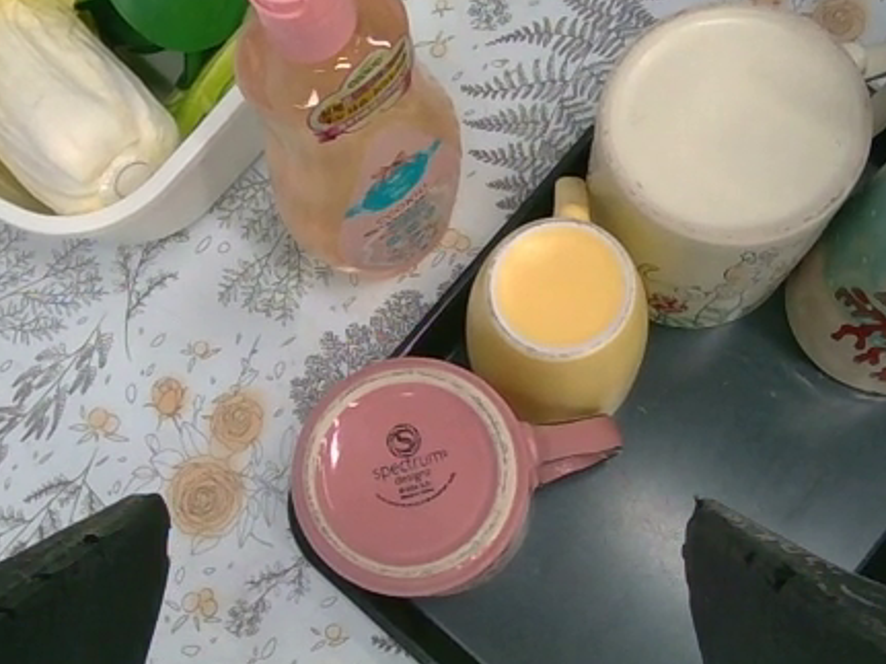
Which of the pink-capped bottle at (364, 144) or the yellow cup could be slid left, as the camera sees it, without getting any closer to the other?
the pink-capped bottle

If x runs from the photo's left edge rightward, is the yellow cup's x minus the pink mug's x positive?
yes

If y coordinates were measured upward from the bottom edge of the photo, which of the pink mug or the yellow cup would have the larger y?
the yellow cup

